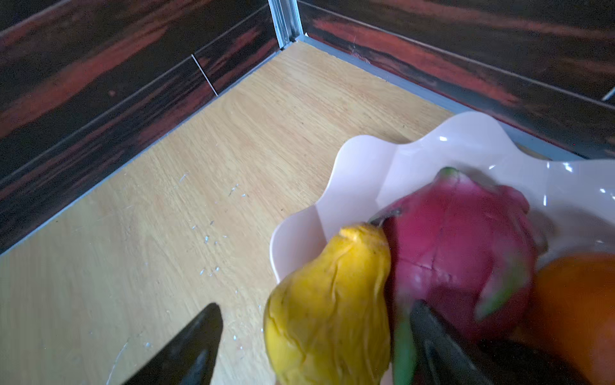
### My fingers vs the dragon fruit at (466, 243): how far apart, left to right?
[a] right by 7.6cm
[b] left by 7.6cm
[a] right by 7.6cm

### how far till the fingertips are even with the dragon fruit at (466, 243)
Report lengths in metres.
0.021m

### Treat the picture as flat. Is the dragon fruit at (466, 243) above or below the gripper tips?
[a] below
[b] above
[b] above

